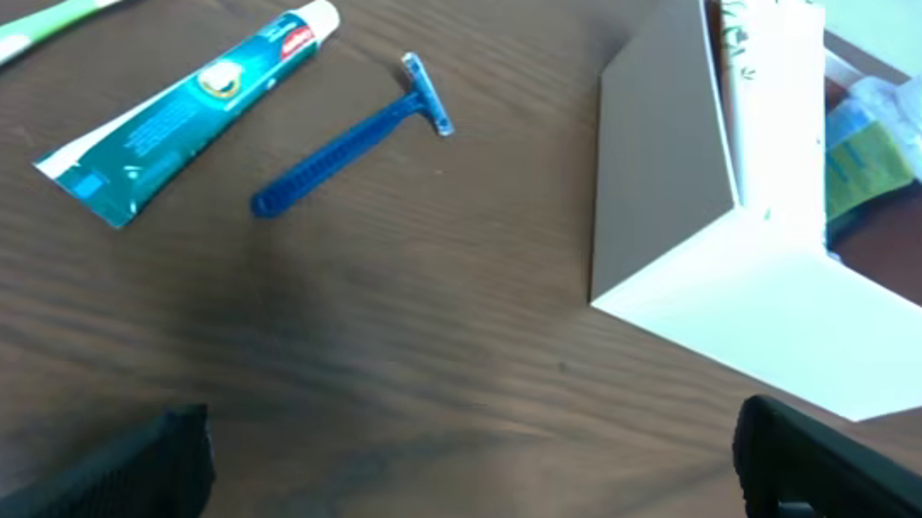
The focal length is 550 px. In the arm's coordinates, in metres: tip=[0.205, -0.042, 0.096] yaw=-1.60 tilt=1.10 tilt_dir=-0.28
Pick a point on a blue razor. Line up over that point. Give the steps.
Blue razor: pixel (359, 140)
Spot straight below the gripper: (307, 505)
Gap right in the picture ≈ -0.004 m
Gap up in the picture ≈ 0.146 m
Picture right, in the arm's axes = (cos(yaw), sin(yaw)) = (cos(-1.60), sin(-1.60)) = (-0.029, -1.000)
Picture up, in the arm's axes = (-sin(yaw), cos(yaw)) = (1.000, -0.029)
Move = gap right × picture right + gap up × picture up = -0.004 × (-0.029, -1.000) + 0.146 × (1.000, -0.029) = (0.146, 0.000) m
Target = tip + move = (0.205, -0.042) + (0.146, 0.000) = (0.351, -0.042) m
Distance to move = √(0.146² + 0.000²) = 0.146 m
Lined up before the move (within 0.02 m)? 0.146 ≥ 0.02, so no
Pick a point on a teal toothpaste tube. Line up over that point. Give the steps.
Teal toothpaste tube: pixel (121, 162)
Spot straight below the gripper: (307, 505)
Gap right in the picture ≈ -0.085 m
Gap up in the picture ≈ 0.102 m
Picture right, in the arm's axes = (cos(yaw), sin(yaw)) = (cos(-1.60), sin(-1.60)) = (-0.029, -1.000)
Picture up, in the arm's axes = (-sin(yaw), cos(yaw)) = (1.000, -0.029)
Move = gap right × picture right + gap up × picture up = -0.085 × (-0.029, -1.000) + 0.102 × (1.000, -0.029) = (0.104, 0.082) m
Target = tip + move = (0.205, -0.042) + (0.104, 0.082) = (0.309, 0.040) m
Distance to move = √(0.104² + 0.082²) = 0.132 m
Lined up before the move (within 0.02 m)? 0.132 ≥ 0.02, so no
